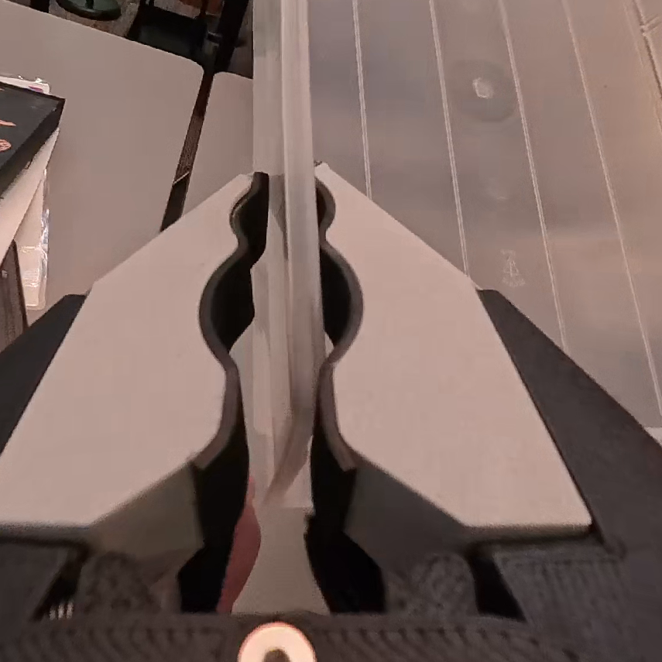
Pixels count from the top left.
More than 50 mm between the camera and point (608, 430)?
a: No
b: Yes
b
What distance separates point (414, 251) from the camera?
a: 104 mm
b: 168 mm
a
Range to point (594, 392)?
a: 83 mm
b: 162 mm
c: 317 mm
a
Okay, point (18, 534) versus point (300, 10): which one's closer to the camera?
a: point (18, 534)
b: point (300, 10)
a
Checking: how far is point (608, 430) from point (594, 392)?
6 mm
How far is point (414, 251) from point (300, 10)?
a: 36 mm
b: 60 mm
b
